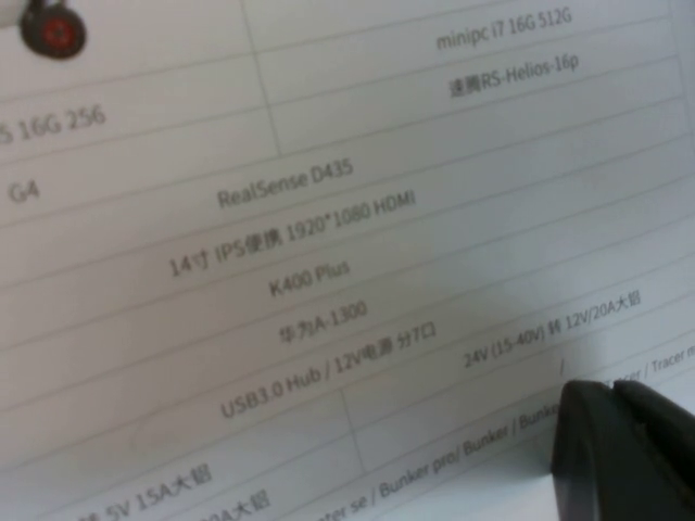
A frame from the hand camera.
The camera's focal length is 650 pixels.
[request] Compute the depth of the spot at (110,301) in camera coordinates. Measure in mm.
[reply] 97 mm.
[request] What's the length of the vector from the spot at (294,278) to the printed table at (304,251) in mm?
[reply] 5 mm.
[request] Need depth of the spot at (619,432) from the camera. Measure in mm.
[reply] 92 mm.
